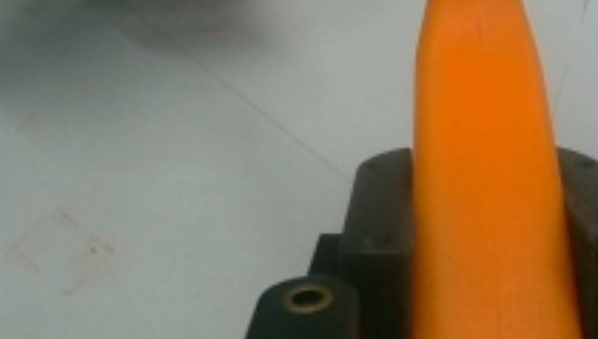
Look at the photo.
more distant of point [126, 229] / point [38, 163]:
point [38, 163]
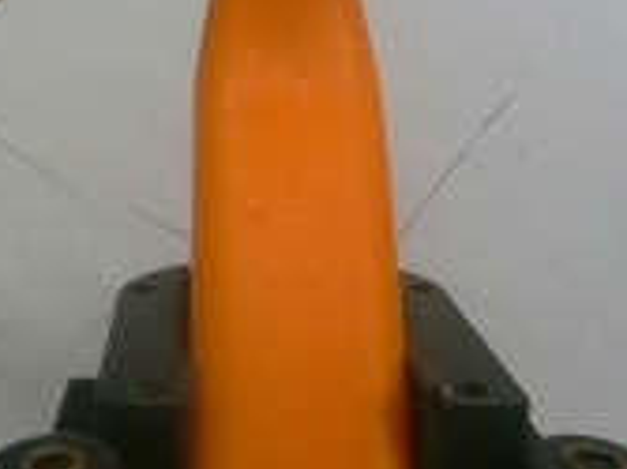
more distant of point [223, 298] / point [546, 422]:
point [546, 422]
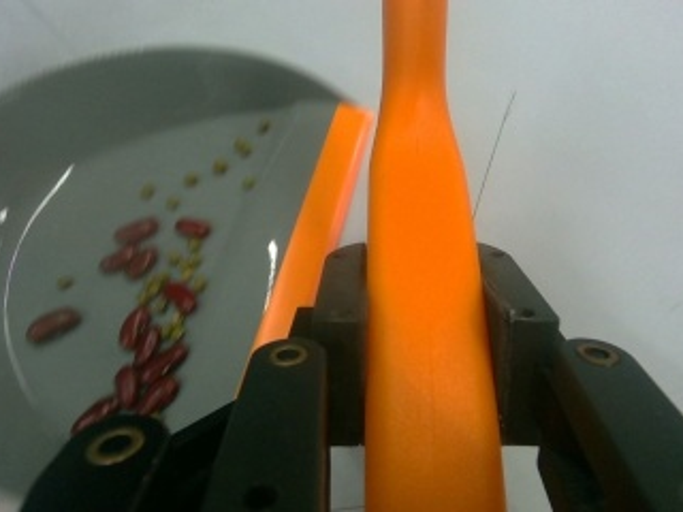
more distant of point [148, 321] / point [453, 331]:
point [148, 321]
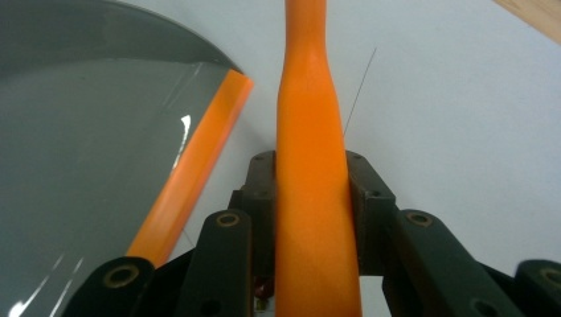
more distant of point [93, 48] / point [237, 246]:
point [93, 48]
